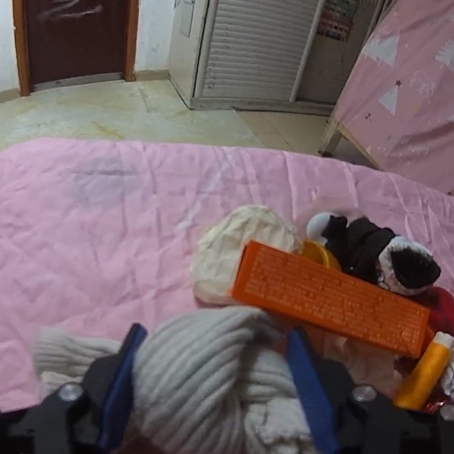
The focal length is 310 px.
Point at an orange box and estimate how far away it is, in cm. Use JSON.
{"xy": [280, 282], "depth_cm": 11.7}
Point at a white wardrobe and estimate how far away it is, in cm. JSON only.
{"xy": [247, 43], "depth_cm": 155.4}
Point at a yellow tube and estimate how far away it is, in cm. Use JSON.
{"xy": [414, 393], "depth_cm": 12.3}
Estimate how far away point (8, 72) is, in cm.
157.0
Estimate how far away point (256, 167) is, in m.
0.240
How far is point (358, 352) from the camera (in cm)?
13.1
